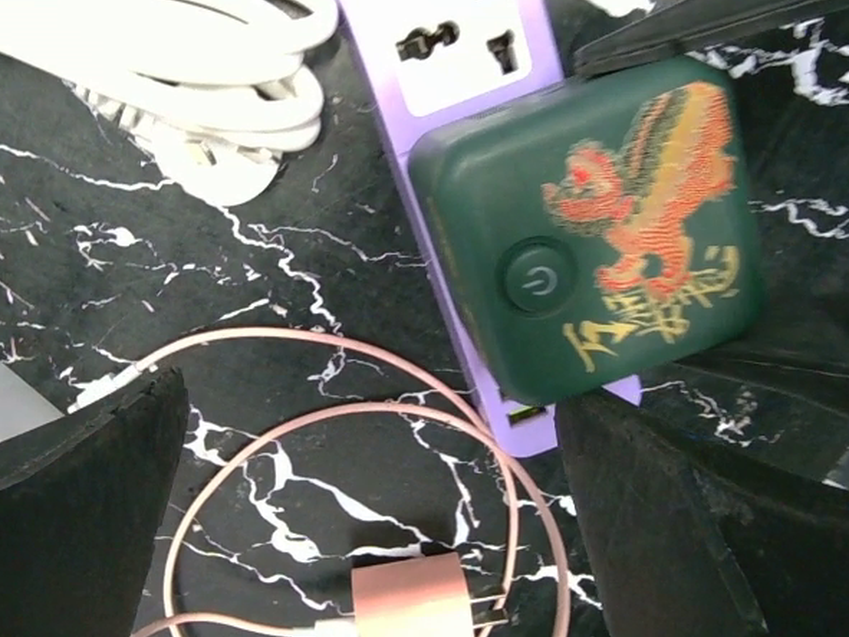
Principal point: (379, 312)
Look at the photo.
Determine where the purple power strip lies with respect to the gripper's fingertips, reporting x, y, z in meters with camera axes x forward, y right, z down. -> (0.046, 0.048, 0.021)
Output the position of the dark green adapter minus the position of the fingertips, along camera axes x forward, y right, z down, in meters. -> (-0.038, 0.039, -0.039)
